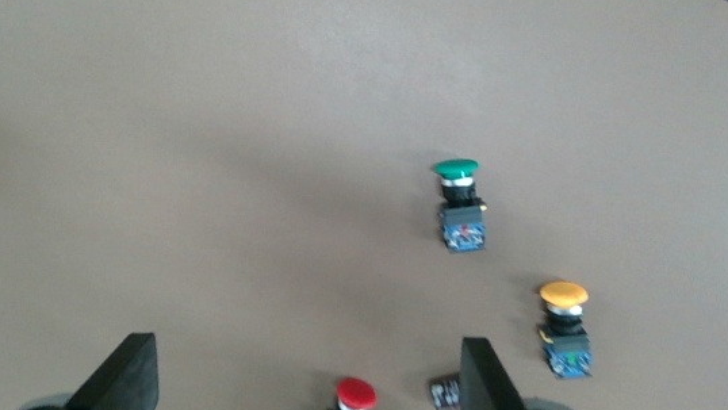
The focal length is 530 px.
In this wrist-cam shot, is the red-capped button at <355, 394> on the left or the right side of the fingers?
From the hand's current position, the red-capped button at <355, 394> is to the right.
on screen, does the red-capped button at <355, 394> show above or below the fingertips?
In the picture, the red-capped button at <355, 394> is below the fingertips.
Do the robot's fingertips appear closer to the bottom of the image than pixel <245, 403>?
No.
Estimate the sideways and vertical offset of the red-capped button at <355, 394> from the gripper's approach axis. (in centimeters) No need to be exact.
The alignment correction needed for the red-capped button at <355, 394> in the gripper's own frame is 2 cm to the right and 19 cm down.
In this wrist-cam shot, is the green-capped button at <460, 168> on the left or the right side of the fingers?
From the hand's current position, the green-capped button at <460, 168> is to the right.
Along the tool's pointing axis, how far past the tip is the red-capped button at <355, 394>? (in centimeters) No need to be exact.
Only counting the approach direction, the red-capped button at <355, 394> is forward of the fingertip plane by 30 cm.
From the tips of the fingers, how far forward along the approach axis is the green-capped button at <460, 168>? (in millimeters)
Along the gripper's pointing direction, the green-capped button at <460, 168> lies ahead of the fingertips by 289 mm.
